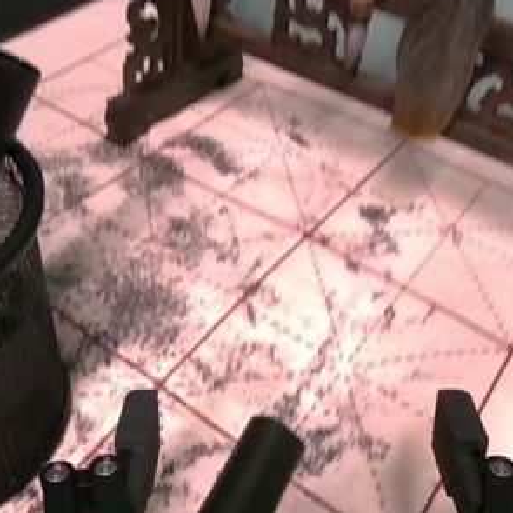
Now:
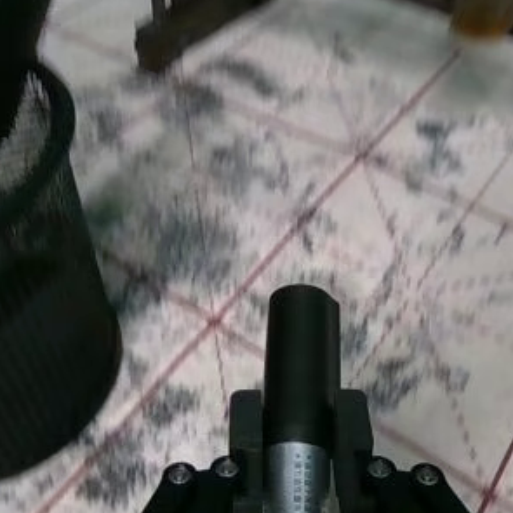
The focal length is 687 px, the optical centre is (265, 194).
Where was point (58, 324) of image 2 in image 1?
[13, 381]
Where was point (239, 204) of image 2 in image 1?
[191, 274]
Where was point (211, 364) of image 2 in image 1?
hidden
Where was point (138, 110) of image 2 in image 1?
[103, 178]
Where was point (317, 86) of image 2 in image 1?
[272, 166]
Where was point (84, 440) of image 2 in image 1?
[29, 493]
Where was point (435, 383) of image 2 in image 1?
[358, 451]
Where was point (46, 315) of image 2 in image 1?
[3, 372]
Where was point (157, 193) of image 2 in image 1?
[115, 259]
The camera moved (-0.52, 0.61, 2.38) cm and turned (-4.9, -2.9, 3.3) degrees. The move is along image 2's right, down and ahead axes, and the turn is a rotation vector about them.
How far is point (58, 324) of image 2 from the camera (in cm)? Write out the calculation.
In image 1: (13, 381)
Lens distortion: small
Corrected for the turn = (13, 381) rotated by (4.9, 2.9, -3.3) degrees = (65, 329)
Shift in x = 65 - 58 = 7 px, too small to triangulate
Estimated depth ≈ 17.9 cm
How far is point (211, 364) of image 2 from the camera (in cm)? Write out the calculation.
In image 1: hidden, so can't triangulate
Estimated depth ≈ 22.0 cm
